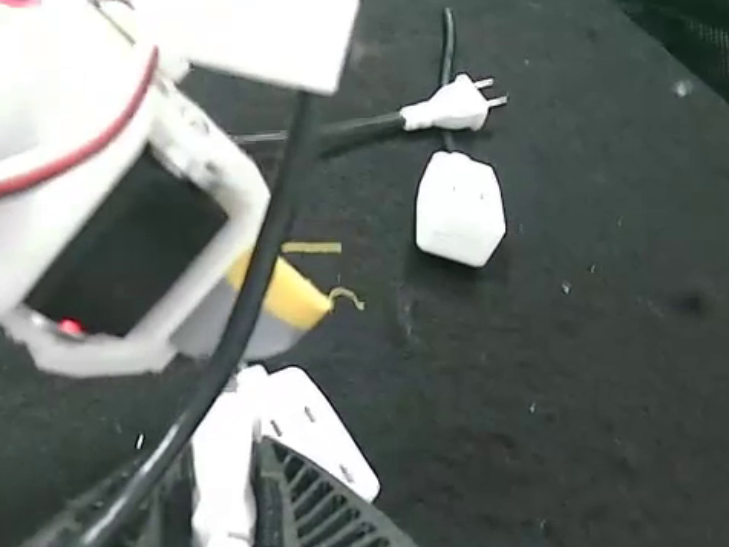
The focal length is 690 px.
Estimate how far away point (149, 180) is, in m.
0.111
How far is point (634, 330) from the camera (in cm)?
28.0
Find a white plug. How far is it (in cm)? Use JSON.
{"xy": [458, 195], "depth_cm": 26.6}
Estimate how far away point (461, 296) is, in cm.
27.0
